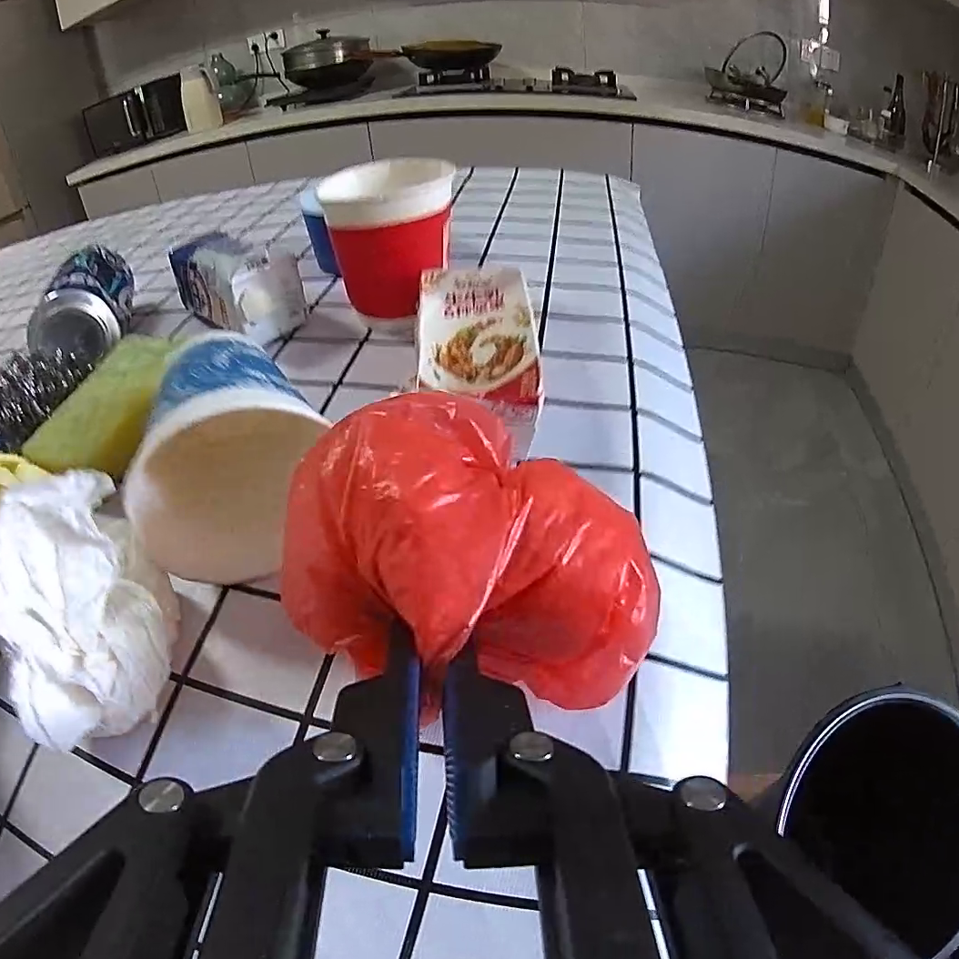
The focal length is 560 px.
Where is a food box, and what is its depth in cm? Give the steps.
Position in the image: (479, 338)
Edges: (418, 360), (538, 354)
Size in pixels = √((538 − 418)² + (360 − 354)²) = 120 px
True size ≈ 4.9 cm
Depth = focal length × true size ÷ size in pixels = 560 × 4.9 ÷ 120 = 22.9 cm
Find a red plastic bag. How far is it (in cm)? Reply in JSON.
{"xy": [446, 539], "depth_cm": 11.4}
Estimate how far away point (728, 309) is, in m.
1.56
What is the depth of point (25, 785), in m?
0.13
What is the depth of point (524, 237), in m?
0.37
